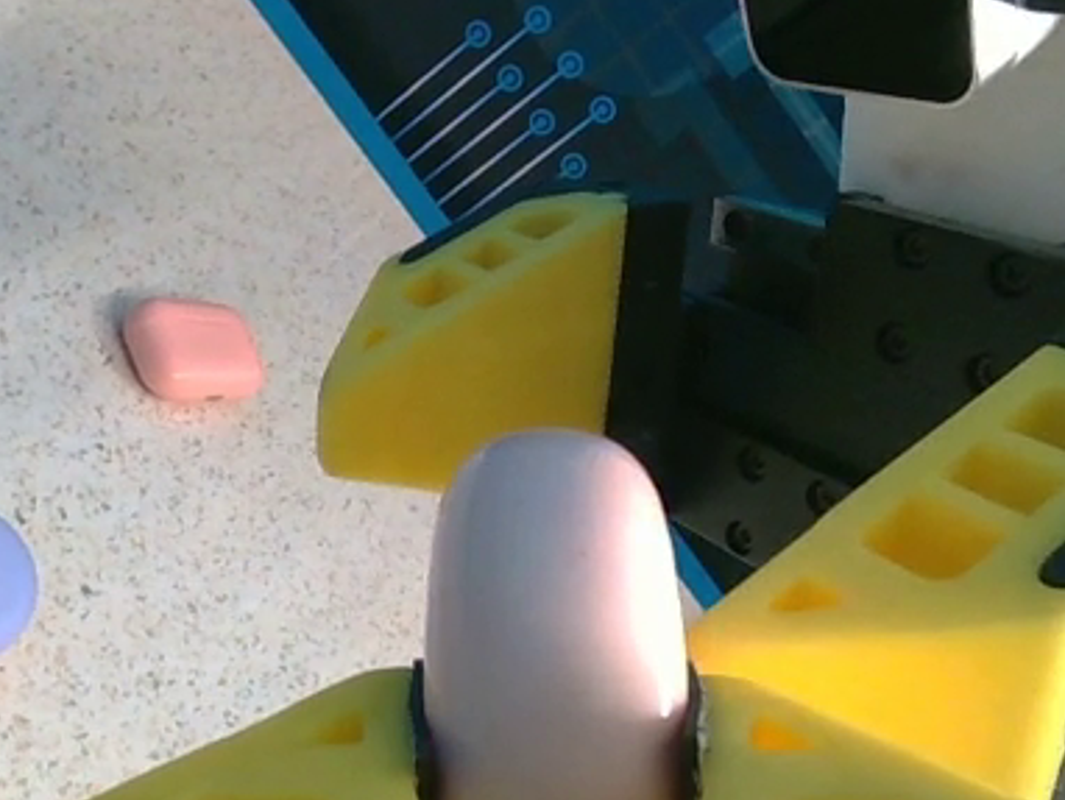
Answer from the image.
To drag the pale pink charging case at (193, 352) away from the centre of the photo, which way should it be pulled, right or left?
Left.
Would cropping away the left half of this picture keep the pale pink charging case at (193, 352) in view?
No.
